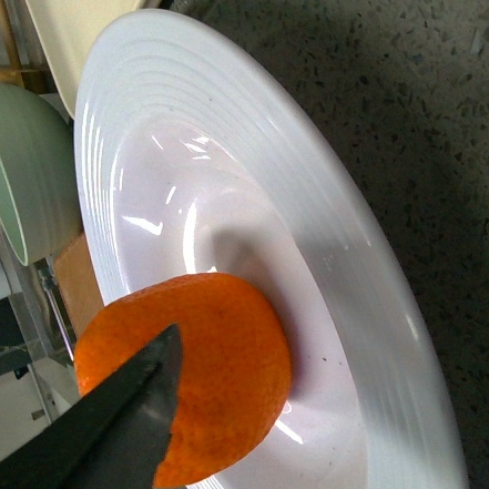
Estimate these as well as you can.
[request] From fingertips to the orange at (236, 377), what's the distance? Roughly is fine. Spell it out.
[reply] two inches
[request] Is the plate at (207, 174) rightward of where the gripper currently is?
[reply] no
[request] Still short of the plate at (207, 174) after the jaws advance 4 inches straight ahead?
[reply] no
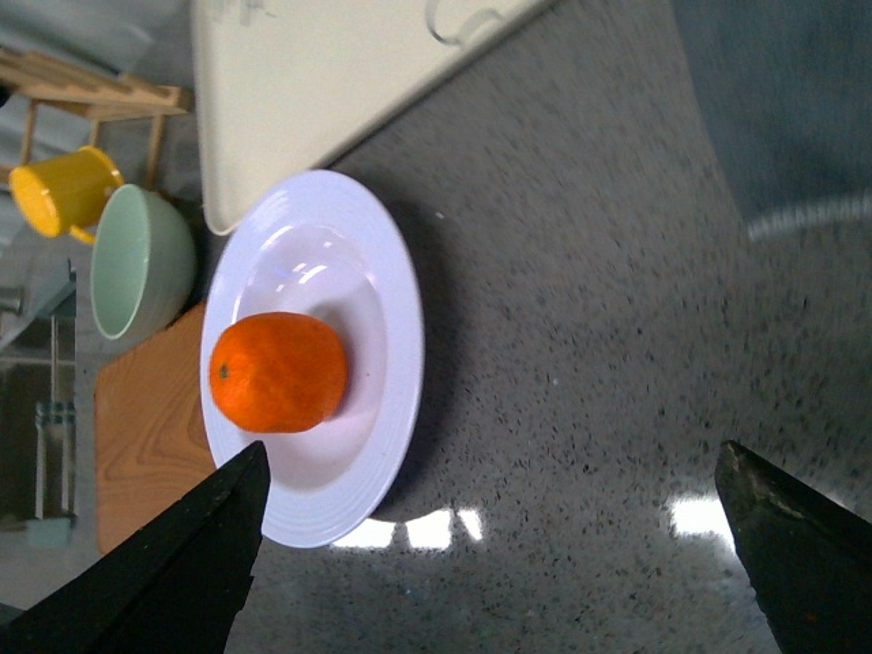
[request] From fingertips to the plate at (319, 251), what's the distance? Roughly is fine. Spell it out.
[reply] ten inches
